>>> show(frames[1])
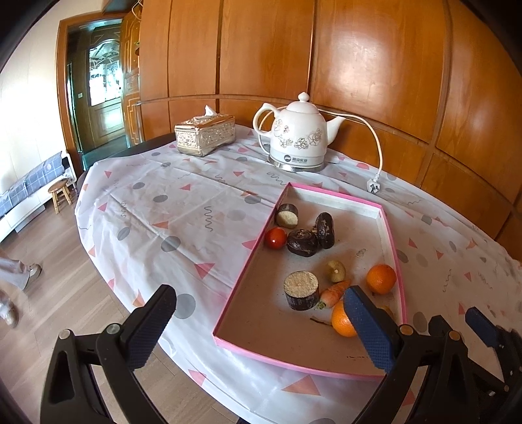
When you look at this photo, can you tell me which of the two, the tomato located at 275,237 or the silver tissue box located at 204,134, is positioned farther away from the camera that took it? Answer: silver tissue box
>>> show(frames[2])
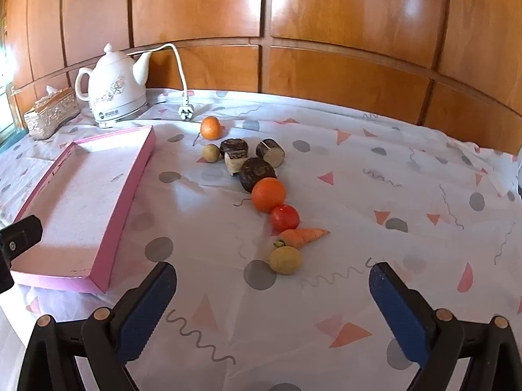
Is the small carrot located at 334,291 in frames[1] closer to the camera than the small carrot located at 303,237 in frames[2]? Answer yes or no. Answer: Yes
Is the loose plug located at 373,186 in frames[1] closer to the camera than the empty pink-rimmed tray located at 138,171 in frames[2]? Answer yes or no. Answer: No
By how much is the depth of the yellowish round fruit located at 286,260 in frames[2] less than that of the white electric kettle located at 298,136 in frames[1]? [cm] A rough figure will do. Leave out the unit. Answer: 22
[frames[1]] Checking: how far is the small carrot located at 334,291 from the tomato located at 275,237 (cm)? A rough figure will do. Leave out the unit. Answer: 10
